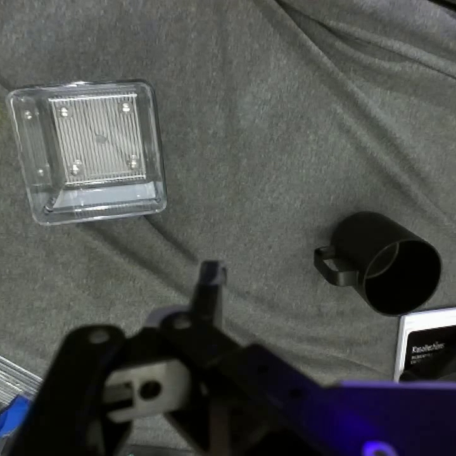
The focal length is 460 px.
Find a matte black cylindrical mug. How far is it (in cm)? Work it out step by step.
Pixel: (382, 276)
Edges: (332, 234), (431, 294)
Size in the image = √((431 - 332)² + (294 - 234)²) = 116 px
Real size ≈ 12.3 cm
Distance from the camera = focal length × real size / size in the image = 460 × 12.3 / 116 = 48.8 cm
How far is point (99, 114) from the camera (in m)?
0.42
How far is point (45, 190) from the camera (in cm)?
44.9
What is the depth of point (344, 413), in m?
0.08
